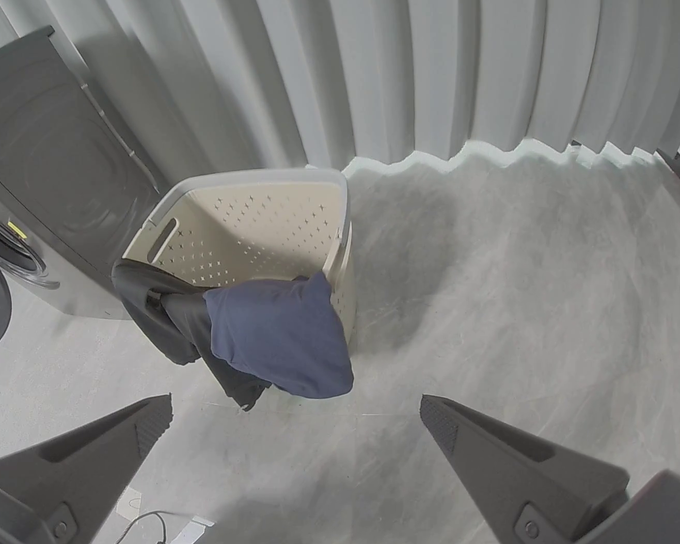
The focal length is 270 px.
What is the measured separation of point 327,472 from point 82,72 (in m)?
1.19

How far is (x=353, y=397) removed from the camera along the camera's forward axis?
1.777 feet

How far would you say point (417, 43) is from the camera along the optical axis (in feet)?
1.99

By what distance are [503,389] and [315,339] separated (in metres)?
0.45

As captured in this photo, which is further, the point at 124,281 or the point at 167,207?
the point at 167,207

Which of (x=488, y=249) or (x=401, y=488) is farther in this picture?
(x=488, y=249)

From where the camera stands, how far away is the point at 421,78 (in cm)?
69.0

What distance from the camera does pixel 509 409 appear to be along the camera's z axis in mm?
478

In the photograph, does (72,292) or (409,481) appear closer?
(409,481)

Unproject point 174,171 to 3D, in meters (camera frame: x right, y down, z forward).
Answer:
(-0.606, -0.380, 0.840)

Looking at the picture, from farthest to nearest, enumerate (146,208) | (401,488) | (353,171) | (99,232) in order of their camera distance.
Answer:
(353,171), (146,208), (99,232), (401,488)

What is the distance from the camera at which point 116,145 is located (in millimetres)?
556

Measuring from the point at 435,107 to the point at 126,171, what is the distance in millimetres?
966

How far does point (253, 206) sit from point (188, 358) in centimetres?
33.4

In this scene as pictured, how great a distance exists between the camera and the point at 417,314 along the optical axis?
62.7cm

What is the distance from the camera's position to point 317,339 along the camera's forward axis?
0.989 feet

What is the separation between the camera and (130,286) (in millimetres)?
328

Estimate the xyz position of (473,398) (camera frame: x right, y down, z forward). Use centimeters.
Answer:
(27.8, 25.5, 50.5)

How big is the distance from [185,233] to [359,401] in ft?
1.69

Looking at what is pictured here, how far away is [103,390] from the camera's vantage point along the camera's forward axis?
59.2cm

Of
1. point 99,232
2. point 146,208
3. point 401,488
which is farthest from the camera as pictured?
point 146,208

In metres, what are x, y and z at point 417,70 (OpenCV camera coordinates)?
(0.251, -0.585, 0.674)

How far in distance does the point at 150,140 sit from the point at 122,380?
31.86 inches
